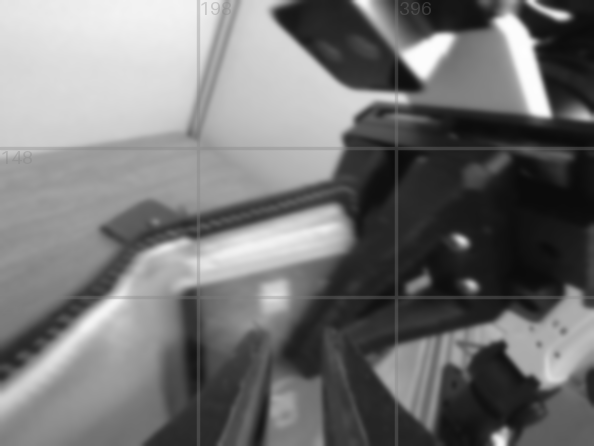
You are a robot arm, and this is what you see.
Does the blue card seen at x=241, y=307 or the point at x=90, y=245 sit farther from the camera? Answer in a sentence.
Of the blue card seen at x=241, y=307 and the point at x=90, y=245, the one with the larger depth is the point at x=90, y=245.
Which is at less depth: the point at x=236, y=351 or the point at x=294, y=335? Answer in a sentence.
When the point at x=236, y=351 and the point at x=294, y=335 are compared by distance to the camera, the closer is the point at x=236, y=351.
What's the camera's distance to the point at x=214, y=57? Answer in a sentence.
The point at x=214, y=57 sits 0.821 m from the camera.
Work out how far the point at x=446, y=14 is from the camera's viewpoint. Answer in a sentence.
The camera sees the point at x=446, y=14 at a depth of 0.088 m.
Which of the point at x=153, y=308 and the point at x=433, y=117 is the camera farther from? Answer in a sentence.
Out of the point at x=153, y=308 and the point at x=433, y=117, the one further from the camera is the point at x=433, y=117.
